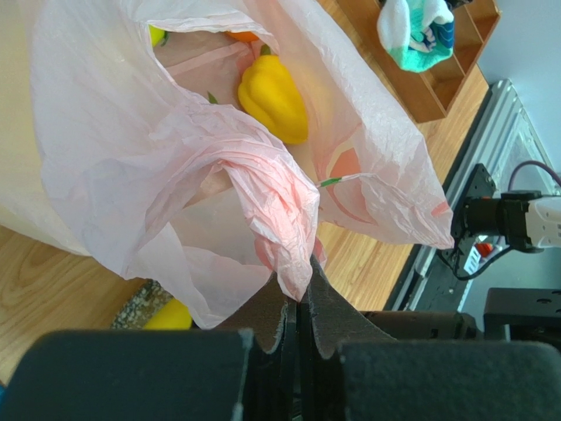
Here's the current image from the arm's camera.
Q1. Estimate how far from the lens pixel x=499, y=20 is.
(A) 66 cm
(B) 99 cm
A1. A

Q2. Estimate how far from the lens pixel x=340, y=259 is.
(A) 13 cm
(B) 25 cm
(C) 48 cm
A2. C

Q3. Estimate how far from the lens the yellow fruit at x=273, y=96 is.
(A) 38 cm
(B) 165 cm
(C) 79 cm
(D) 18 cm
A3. A

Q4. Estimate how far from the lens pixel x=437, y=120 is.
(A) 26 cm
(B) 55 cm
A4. B

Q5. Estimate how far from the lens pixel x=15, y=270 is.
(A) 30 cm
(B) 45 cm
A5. A

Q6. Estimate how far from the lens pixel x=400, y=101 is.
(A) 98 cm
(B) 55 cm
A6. B

